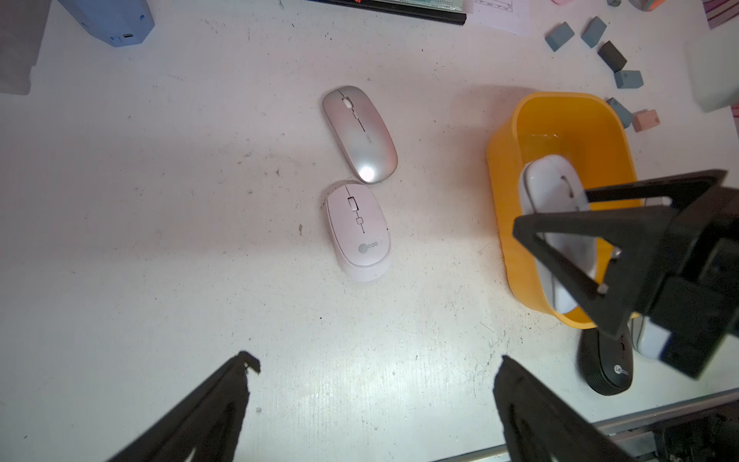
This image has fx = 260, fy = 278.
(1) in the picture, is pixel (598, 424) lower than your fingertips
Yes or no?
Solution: Yes.
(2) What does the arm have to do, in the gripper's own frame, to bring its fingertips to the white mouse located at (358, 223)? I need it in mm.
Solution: Go 12 mm left, 28 mm down and 175 mm forward.
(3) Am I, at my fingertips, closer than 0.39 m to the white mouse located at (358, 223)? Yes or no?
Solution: yes
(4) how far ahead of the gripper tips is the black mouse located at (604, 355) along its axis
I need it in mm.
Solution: 150 mm forward.
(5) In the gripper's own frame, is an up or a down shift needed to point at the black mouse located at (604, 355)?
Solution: In the gripper's frame, pointing straight at the black mouse located at (604, 355) requires the gripper to move down.
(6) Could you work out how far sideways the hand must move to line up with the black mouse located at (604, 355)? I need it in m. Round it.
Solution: Looks like 0.28 m right.
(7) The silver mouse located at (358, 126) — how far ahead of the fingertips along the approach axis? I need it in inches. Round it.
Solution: About 10 in, forward only.
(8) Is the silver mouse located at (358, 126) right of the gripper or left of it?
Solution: It's left for the silver mouse located at (358, 126).
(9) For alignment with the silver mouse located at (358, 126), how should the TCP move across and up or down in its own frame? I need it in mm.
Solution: You'd move 13 mm left and 51 mm up.
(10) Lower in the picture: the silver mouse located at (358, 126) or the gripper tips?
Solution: The gripper tips are lower in the picture.
